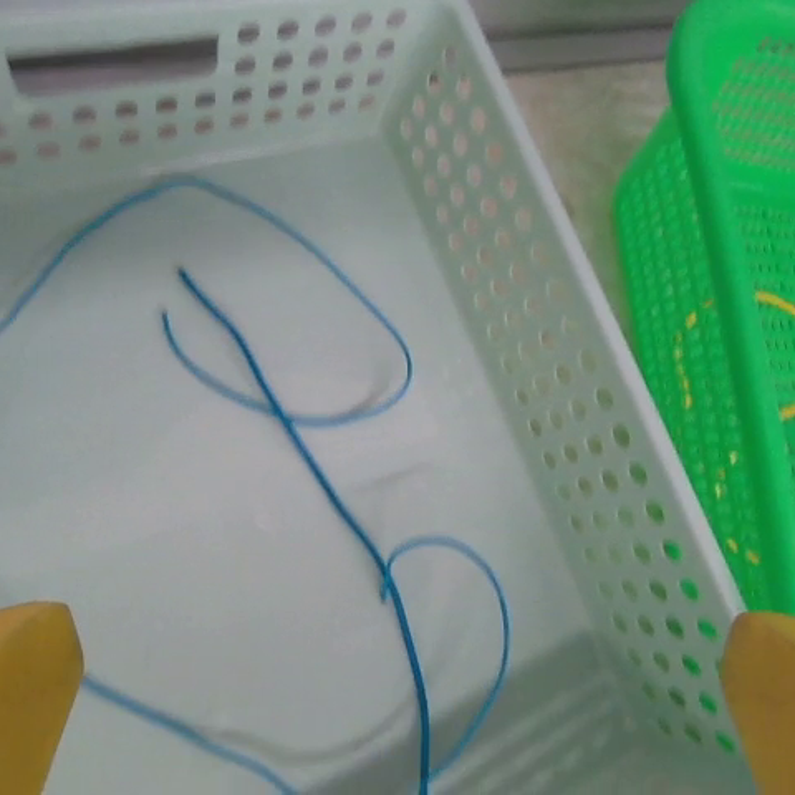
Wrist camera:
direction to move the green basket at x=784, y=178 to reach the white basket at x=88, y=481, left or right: left
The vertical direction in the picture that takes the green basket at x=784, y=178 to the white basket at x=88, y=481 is down.
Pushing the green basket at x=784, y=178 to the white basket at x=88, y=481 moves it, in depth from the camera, closer
